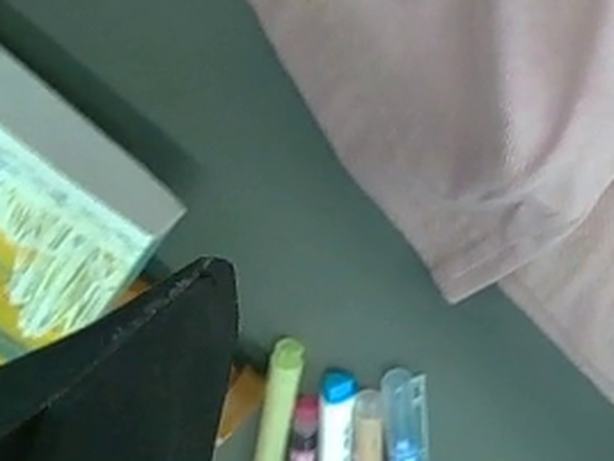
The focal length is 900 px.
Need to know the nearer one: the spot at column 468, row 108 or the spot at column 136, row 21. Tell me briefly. Closer: the spot at column 468, row 108
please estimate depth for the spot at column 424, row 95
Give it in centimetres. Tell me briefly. About 27.0 cm.
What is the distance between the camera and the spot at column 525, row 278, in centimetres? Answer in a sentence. I'd estimate 29.0 cm.
